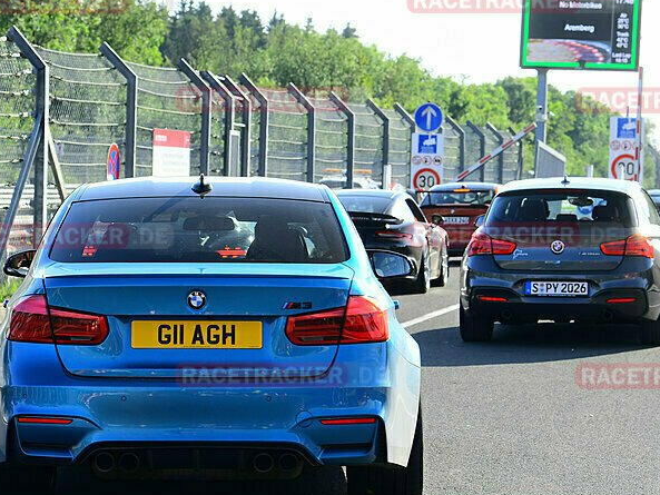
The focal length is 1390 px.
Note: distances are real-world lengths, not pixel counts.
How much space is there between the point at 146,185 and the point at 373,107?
86.8 feet

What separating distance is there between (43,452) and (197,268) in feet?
2.99

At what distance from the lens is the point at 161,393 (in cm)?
516

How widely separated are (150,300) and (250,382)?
485 millimetres

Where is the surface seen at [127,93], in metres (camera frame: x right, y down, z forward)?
(-2.75, -2.09, 18.88)

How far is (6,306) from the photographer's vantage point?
19.4ft

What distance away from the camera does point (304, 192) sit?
252 inches

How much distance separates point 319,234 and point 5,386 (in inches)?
59.5

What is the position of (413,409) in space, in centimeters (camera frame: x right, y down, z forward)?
(34, 67, 572)

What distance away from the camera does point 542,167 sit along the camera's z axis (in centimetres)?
4401

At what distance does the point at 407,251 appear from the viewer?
18.0m

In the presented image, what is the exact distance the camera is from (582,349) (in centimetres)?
1247

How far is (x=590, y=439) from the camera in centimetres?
778

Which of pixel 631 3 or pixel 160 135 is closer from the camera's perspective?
pixel 160 135

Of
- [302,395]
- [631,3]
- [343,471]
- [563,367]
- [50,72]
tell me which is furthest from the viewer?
[631,3]

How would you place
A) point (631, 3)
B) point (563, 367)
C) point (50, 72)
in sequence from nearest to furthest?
point (563, 367) < point (50, 72) < point (631, 3)

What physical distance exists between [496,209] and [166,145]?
26.8 ft

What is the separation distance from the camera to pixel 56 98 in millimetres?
17298

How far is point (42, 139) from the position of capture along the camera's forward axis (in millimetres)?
16401

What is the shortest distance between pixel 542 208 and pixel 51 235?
7.55 m

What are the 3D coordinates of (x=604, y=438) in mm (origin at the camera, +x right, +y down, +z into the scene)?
(1536, 1070, 7834)

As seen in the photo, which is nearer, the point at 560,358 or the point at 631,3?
the point at 560,358

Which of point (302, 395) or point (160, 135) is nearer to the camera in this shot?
point (302, 395)
